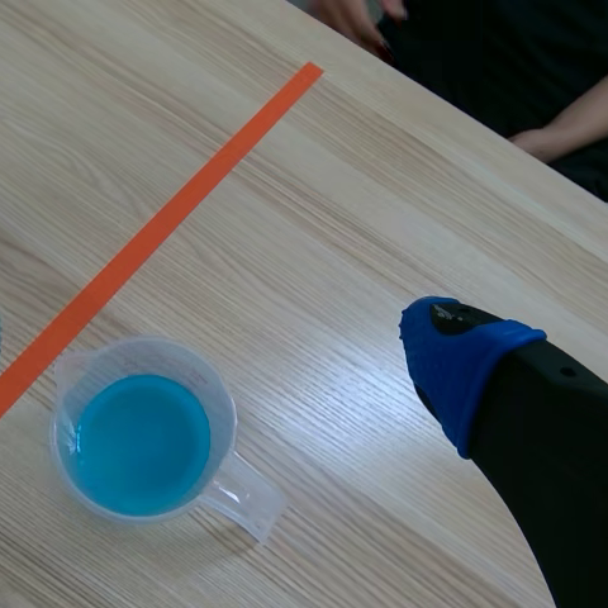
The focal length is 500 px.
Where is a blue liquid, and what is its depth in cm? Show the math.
Pixel: (142, 431)
Edge pixels: (143, 375), (143, 514)
Apparent span = 514 - 375 = 139 px
Real span ≈ 8.2 cm
Distance from the camera = focal length · real span / apparent span = 500 · 8.2 / 139 = 29.5 cm
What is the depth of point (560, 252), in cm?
47.3
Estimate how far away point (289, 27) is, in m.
0.521
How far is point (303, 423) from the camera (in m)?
0.358
